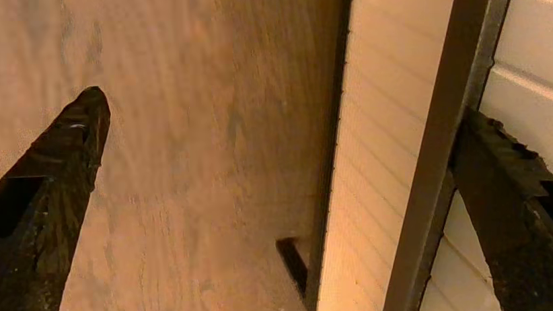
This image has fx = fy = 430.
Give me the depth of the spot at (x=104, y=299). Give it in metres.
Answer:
Depth: 0.478 m.
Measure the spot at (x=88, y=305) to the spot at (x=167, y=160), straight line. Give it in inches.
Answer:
Close to 8.1 in.
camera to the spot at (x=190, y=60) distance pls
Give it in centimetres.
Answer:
Depth: 36.6 cm.
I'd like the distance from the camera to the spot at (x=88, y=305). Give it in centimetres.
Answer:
Somewhere near 47.5 cm.
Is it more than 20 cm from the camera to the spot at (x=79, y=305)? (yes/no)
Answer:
yes
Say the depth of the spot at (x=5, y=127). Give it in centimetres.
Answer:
Roughly 34.2 cm.
